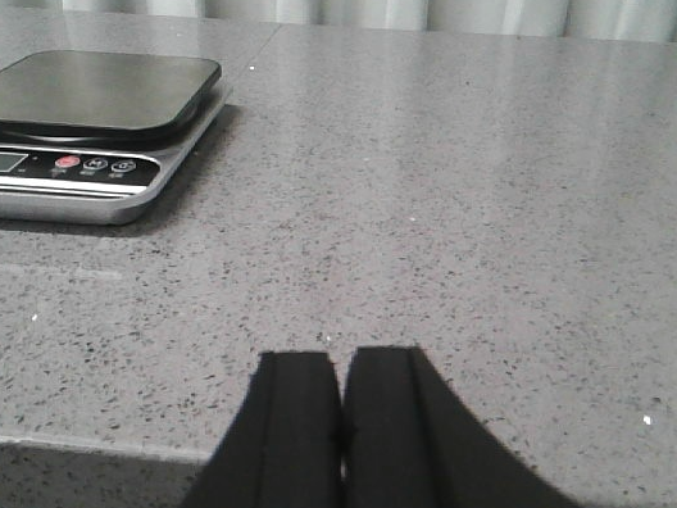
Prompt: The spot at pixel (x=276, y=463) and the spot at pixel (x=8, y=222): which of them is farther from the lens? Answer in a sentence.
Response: Given the spot at pixel (x=276, y=463) and the spot at pixel (x=8, y=222), the farther one from the lens is the spot at pixel (x=8, y=222).

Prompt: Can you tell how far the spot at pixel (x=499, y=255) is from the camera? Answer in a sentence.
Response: Judging by eye, the spot at pixel (x=499, y=255) is 30.3 cm from the camera.

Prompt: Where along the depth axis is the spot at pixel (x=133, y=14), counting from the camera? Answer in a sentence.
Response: The photo places the spot at pixel (x=133, y=14) at a depth of 75.2 cm.

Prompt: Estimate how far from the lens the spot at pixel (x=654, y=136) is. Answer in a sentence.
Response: Judging by eye, the spot at pixel (x=654, y=136) is 45.1 cm from the camera.

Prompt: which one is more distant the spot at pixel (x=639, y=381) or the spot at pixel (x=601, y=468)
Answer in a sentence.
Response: In this photo, of the spot at pixel (x=639, y=381) and the spot at pixel (x=601, y=468), the more distant one is the spot at pixel (x=639, y=381).

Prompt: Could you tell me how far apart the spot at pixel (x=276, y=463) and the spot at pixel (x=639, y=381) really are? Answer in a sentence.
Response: The 3D distance between the spot at pixel (x=276, y=463) and the spot at pixel (x=639, y=381) comes to 19.6 cm.

